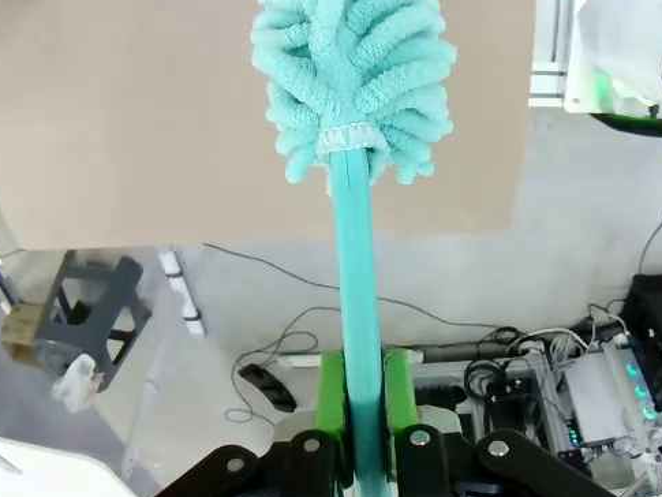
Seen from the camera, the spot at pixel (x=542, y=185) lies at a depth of 1.44 m.
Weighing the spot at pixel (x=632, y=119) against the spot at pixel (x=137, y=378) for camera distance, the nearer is the spot at pixel (x=632, y=119).
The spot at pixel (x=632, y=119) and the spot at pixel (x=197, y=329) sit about 1.79 m from each other.
